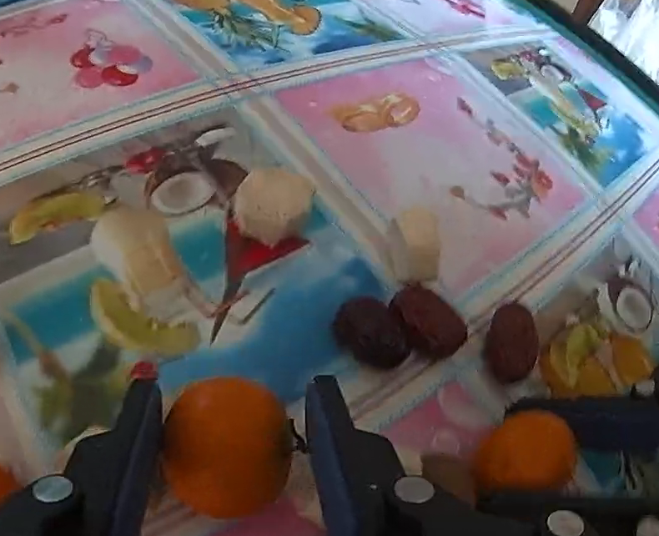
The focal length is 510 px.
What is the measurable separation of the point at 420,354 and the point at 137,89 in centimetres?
16.9

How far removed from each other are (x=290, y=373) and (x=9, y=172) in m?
0.14

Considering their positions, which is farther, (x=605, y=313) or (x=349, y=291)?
(x=605, y=313)

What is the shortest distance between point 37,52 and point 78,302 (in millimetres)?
161

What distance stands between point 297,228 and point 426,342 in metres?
0.06

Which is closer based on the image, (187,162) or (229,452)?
(229,452)

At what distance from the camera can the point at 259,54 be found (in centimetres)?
25.3

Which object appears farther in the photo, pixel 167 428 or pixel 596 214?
pixel 596 214

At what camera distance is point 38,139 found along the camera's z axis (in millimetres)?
186

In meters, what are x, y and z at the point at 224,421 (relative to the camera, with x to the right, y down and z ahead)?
(-0.022, 0.033, 0.105)

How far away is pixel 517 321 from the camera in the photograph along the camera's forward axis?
0.17 m

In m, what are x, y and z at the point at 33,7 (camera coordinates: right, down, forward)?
(-0.176, -0.165, 0.249)

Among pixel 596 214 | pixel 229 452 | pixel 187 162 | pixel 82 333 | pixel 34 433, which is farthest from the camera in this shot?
pixel 596 214

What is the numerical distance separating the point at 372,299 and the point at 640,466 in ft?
0.42

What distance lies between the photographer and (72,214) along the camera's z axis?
16.9 cm

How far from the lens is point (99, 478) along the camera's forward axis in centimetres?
7.6

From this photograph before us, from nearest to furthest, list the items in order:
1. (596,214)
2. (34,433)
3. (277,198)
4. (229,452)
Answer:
(229,452), (34,433), (277,198), (596,214)

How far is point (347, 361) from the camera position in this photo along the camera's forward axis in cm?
16.3

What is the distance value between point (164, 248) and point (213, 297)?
2.6 cm

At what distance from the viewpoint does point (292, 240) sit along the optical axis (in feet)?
0.61

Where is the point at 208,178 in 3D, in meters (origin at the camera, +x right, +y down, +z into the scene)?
(-0.047, -0.035, 0.193)

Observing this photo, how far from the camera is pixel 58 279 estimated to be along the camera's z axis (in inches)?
6.03

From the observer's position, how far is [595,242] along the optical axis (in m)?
0.23
